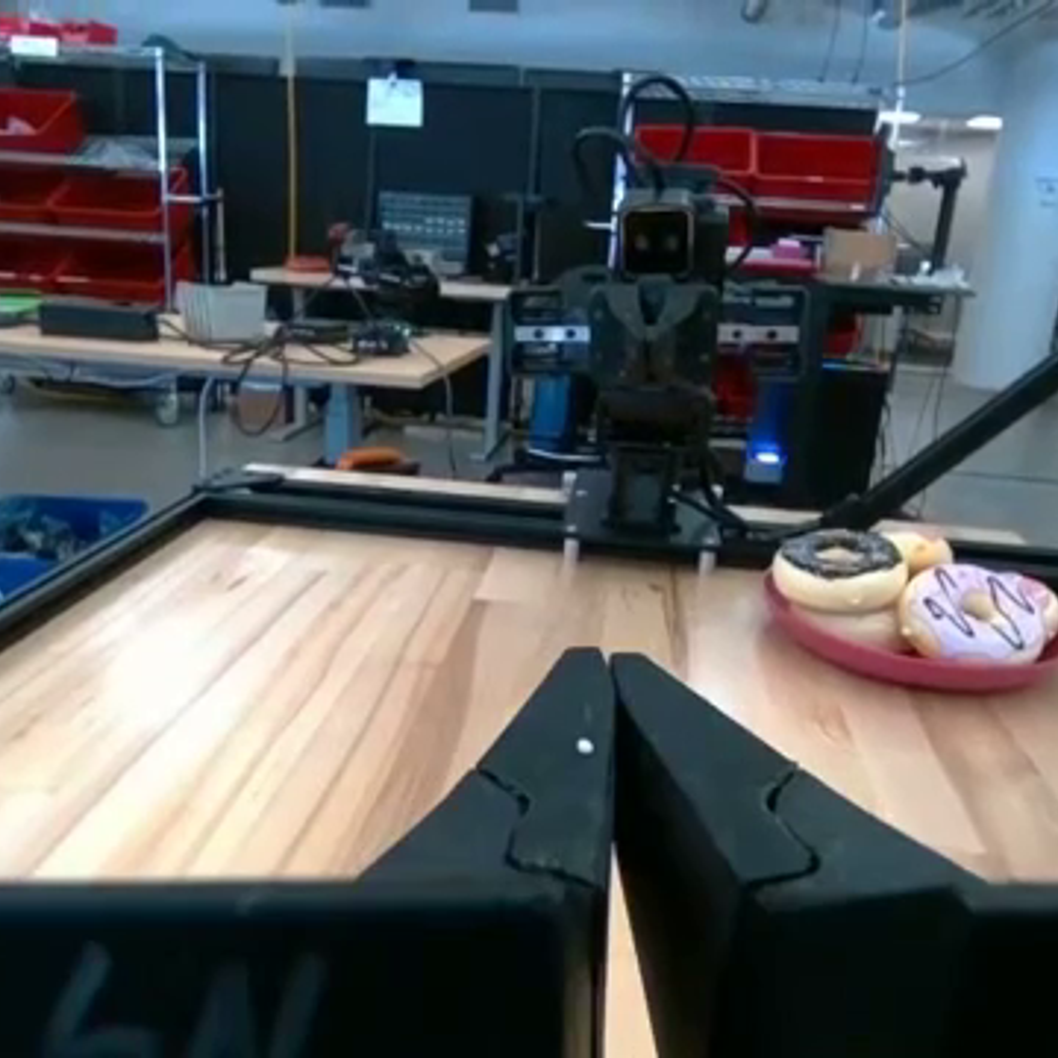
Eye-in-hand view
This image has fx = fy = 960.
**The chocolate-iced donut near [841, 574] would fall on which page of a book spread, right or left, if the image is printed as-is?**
Right.

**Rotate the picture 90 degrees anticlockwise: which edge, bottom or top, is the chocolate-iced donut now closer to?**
Top.

